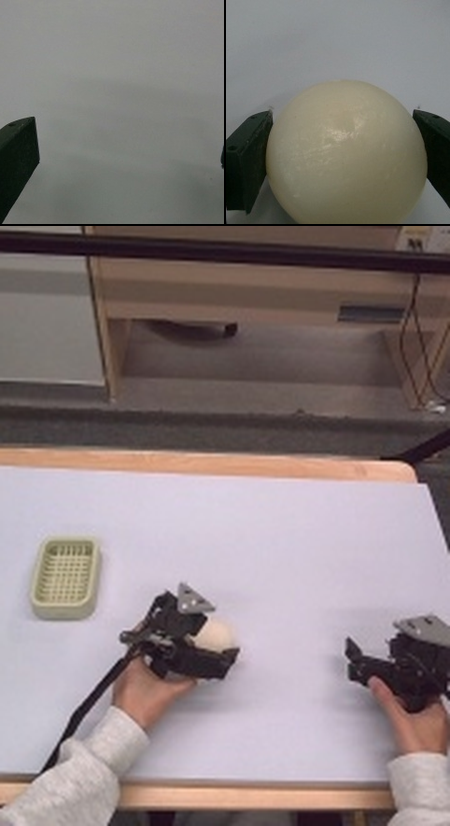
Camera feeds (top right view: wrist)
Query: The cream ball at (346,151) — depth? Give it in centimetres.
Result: 7.0
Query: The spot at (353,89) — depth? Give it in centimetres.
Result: 8.4
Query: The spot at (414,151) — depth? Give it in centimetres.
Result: 7.8
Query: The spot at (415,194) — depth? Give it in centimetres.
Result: 7.6
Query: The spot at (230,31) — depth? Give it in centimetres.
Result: 13.7
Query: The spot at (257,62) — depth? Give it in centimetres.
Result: 12.9
